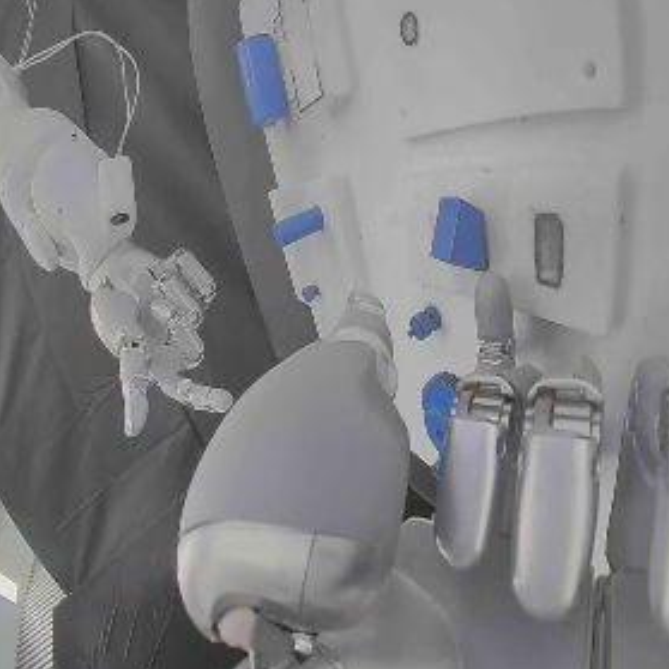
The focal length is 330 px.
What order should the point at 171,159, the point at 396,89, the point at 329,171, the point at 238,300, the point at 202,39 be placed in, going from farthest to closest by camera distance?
the point at 238,300 > the point at 171,159 > the point at 202,39 > the point at 329,171 > the point at 396,89

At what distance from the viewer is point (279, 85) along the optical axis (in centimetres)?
25.0

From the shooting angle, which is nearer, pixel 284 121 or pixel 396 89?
pixel 396 89

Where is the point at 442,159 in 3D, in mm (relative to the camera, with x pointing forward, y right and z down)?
(145, 50, -70)

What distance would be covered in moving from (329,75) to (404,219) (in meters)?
0.085

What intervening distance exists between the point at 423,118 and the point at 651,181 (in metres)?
0.101

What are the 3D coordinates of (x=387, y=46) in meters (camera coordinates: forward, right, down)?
(0.136, 0.019, -0.114)

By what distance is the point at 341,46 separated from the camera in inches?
6.80

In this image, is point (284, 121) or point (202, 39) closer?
point (284, 121)

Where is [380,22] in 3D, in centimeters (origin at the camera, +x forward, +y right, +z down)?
(13.3, 1.5, -12.4)

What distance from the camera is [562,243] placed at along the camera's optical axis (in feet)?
0.315

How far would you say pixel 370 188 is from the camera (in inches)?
8.23

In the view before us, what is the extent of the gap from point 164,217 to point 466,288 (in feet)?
4.049

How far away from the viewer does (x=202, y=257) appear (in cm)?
123.8

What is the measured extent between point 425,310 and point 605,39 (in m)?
0.155

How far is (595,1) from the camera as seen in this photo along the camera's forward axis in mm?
54

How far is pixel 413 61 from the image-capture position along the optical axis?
0.125 metres

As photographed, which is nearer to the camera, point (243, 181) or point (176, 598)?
point (243, 181)

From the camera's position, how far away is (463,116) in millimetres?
115

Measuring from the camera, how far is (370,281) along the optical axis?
25.7 centimetres

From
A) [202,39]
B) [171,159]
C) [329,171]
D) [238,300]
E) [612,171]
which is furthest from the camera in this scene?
[238,300]

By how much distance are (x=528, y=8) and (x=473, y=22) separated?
0.079 feet

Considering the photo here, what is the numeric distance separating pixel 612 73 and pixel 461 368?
0.526 ft
